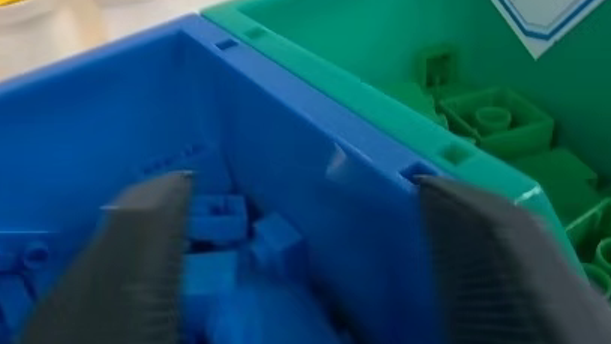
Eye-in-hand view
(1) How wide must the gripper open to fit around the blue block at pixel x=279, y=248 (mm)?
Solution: 18 mm
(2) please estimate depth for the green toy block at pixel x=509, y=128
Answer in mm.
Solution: 265 mm
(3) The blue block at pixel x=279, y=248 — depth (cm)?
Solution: 19.2 cm
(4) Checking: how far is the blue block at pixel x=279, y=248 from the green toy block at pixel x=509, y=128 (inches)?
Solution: 5.3 in
